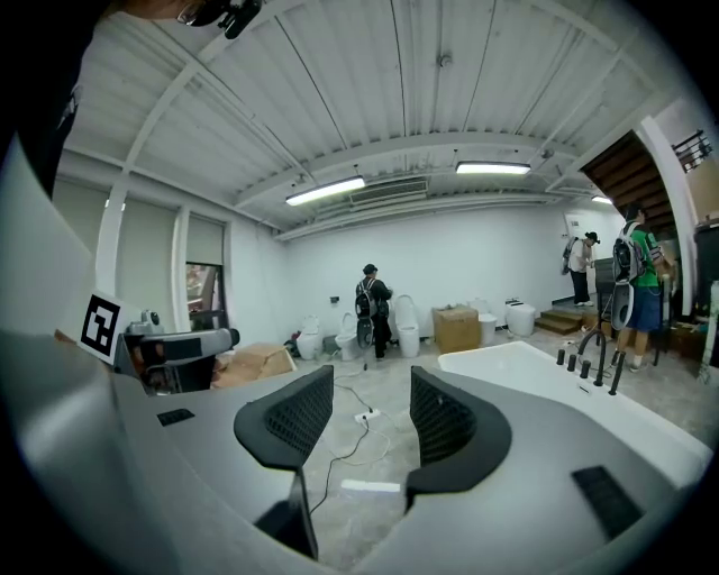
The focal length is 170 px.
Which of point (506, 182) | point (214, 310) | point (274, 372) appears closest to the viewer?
point (274, 372)

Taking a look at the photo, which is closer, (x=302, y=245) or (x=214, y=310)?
(x=214, y=310)

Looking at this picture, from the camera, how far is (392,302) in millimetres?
3313

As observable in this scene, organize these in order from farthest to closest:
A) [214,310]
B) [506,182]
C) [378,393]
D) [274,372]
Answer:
1. [506,182]
2. [214,310]
3. [378,393]
4. [274,372]

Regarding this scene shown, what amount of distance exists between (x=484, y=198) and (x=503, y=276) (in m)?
1.584

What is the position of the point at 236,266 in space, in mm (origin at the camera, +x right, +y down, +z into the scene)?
(-2217, -333, 2432)

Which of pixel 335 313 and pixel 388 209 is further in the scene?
pixel 335 313

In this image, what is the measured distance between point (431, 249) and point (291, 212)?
2.889 meters

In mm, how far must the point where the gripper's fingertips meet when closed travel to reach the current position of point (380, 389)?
2042

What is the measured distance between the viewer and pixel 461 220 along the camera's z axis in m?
3.072

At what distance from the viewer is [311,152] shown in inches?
67.22

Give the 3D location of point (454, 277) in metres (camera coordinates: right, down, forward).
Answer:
(1.668, -0.166, 3.102)

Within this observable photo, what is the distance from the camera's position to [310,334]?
3.184 meters

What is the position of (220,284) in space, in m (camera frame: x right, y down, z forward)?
(-2.486, -0.031, 2.337)

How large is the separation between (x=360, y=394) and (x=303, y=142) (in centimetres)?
293.2

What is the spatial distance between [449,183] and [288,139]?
107.24 inches

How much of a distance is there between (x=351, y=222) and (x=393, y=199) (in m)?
1.058

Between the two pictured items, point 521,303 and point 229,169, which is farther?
point 521,303

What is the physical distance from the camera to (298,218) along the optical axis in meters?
3.371

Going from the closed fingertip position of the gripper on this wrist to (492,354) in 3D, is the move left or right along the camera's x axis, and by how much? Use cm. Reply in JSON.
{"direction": "right", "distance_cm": 96.8}

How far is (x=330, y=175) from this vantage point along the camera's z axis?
2.225 metres

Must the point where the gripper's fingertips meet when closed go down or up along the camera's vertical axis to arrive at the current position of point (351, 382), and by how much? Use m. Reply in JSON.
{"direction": "down", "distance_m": 1.179}

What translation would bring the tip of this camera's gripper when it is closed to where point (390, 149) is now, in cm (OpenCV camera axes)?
(26.1, -164.7, 155.7)

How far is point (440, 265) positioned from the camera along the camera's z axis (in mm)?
3154

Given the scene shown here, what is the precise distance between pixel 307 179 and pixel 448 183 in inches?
97.14

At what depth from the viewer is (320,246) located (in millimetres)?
3626

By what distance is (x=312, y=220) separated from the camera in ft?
11.088
